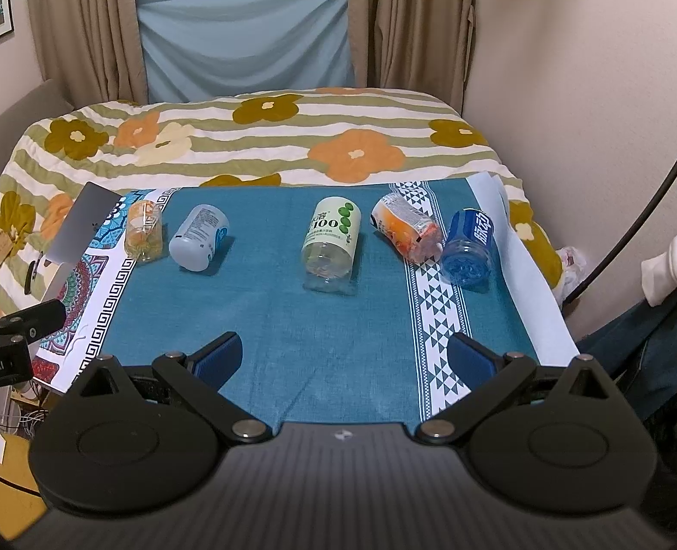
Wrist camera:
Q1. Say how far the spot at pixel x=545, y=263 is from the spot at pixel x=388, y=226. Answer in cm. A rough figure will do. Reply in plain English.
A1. The straight-line distance between the spot at pixel x=545, y=263 and the spot at pixel x=388, y=226 is 41 centimetres.

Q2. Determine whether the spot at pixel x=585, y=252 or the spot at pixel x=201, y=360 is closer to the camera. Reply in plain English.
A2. Looking at the spot at pixel x=585, y=252 and the spot at pixel x=201, y=360, the camera sits closer to the spot at pixel x=201, y=360.

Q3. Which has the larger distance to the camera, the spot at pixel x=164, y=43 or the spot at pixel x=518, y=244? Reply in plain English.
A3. Of the spot at pixel x=164, y=43 and the spot at pixel x=518, y=244, the one sitting further away is the spot at pixel x=164, y=43.

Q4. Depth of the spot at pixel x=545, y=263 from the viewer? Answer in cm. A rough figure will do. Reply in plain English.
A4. The spot at pixel x=545, y=263 lies at roughly 57 centimetres from the camera.

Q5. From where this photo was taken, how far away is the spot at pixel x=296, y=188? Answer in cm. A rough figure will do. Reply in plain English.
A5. Along the camera's viewing axis, the spot at pixel x=296, y=188 is 51 centimetres out.

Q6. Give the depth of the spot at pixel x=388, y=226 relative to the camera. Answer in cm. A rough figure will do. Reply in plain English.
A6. From the lens, the spot at pixel x=388, y=226 is about 40 centimetres away.

